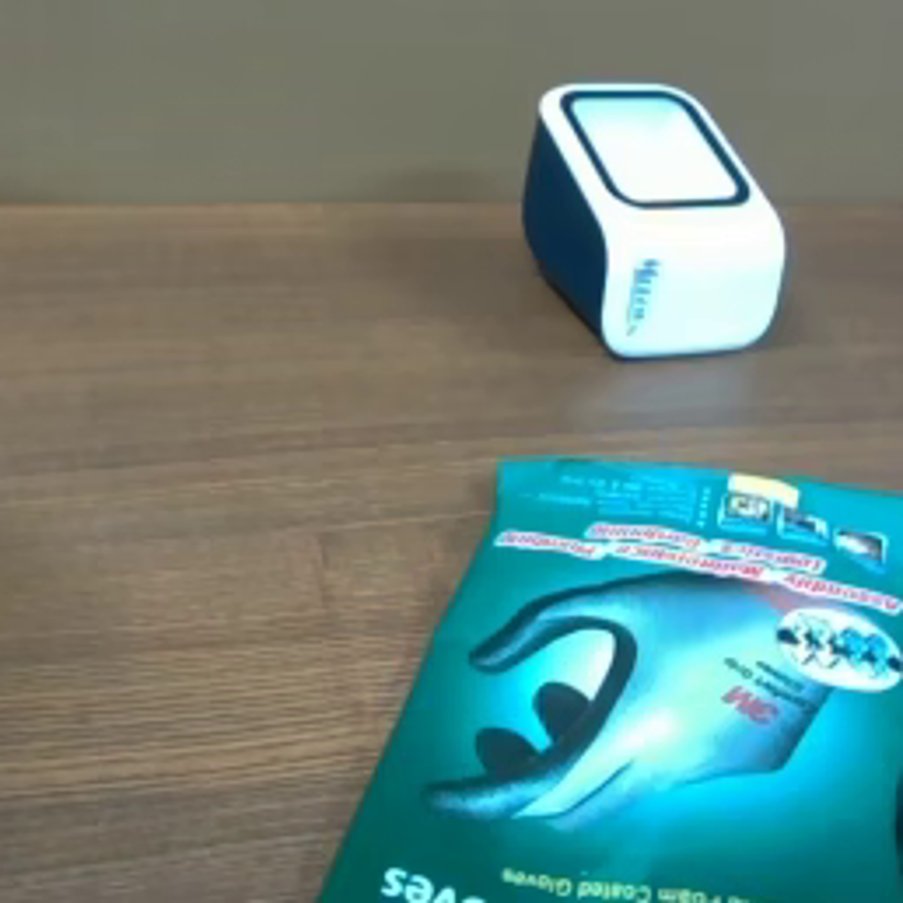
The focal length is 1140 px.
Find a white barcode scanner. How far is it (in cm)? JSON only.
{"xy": [652, 225], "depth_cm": 48.6}
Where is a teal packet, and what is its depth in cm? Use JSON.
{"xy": [621, 852], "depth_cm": 26.4}
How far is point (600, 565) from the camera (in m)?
0.35
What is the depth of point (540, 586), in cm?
34.6
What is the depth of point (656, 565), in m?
0.34
